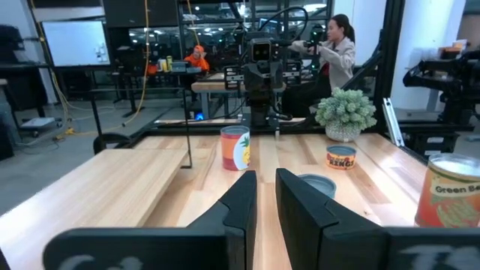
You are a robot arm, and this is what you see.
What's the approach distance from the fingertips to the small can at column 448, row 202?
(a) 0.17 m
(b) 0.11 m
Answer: (a)
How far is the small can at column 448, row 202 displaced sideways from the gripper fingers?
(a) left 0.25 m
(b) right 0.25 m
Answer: (b)
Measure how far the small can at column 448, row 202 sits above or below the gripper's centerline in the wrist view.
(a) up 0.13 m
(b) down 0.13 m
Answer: (b)
